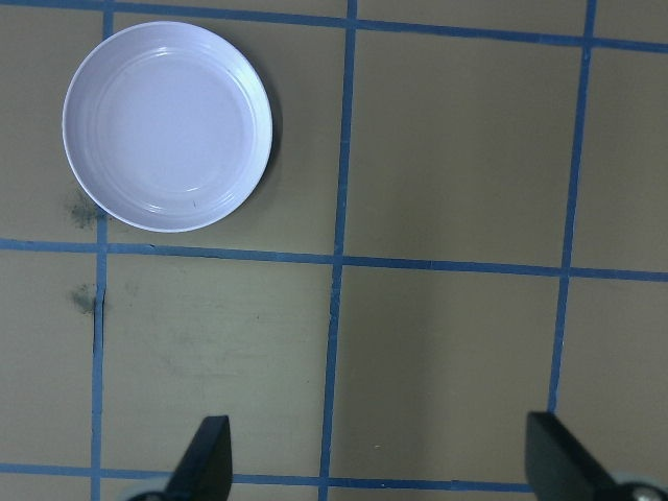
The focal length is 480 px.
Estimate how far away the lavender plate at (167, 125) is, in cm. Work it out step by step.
Physical size ≈ 20.0 cm
Opposite edges: (167, 21), (167, 232)
Apparent size = 232 - 21 = 211 px
Depth = focal length · physical size / apparent size = 480 · 20.0 / 211 = 45.5 cm
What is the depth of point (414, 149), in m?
0.495
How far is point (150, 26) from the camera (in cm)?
45.5
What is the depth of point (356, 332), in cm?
50.6
